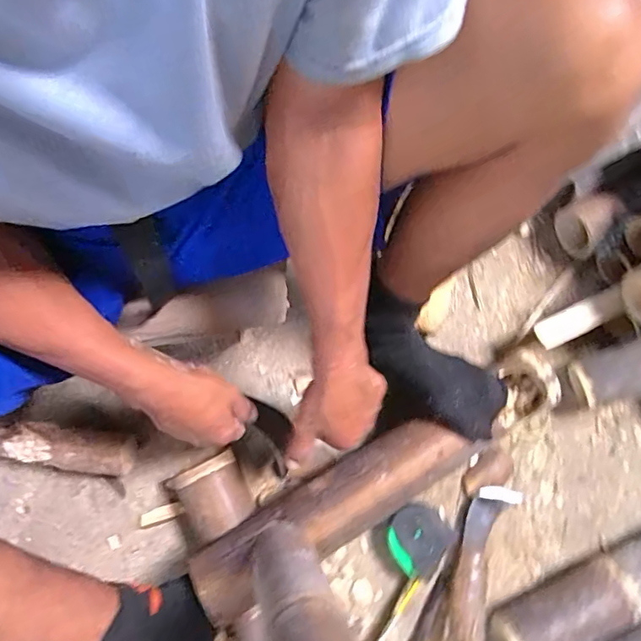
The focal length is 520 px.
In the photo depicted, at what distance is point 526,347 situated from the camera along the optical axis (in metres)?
0.670

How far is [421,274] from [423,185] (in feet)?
0.308

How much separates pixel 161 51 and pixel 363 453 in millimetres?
484

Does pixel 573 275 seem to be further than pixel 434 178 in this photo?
Yes

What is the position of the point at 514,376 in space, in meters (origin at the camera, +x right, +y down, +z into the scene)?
(0.254, 0.073, 0.679)

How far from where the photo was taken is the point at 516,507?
0.673 meters

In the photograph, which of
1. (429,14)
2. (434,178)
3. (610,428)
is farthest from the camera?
(610,428)

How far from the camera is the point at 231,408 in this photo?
0.545 metres

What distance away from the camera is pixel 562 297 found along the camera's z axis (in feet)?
2.410

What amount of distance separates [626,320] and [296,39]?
0.593 m

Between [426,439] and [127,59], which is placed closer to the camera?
[127,59]

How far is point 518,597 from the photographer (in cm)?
66.7

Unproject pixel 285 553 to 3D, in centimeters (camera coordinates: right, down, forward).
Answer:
(-3.3, 22.2, 49.5)

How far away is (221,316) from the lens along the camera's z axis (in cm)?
59.7

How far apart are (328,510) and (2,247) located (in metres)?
0.405

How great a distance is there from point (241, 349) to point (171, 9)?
0.530 metres

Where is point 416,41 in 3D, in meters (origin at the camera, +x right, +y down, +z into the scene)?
(0.058, -0.168, 0.318)

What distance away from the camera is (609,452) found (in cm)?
69.4

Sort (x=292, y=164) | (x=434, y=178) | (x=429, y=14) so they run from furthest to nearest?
(x=434, y=178)
(x=292, y=164)
(x=429, y=14)

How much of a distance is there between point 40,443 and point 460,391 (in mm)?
503

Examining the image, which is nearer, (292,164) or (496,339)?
(292,164)

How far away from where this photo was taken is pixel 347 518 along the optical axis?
575 millimetres

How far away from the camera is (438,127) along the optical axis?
38.9 cm
